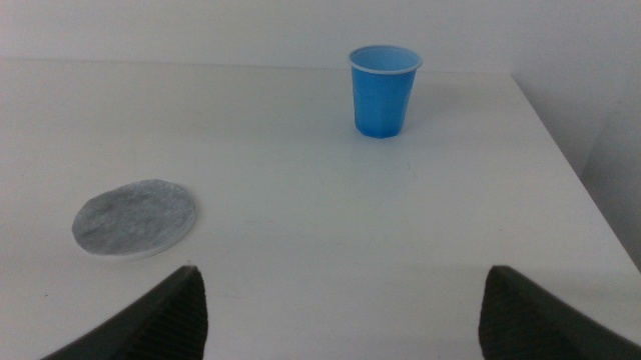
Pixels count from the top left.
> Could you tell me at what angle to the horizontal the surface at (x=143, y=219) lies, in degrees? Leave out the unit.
2
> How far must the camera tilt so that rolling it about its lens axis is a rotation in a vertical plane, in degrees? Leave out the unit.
35
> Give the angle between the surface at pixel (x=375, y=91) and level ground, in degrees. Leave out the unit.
76
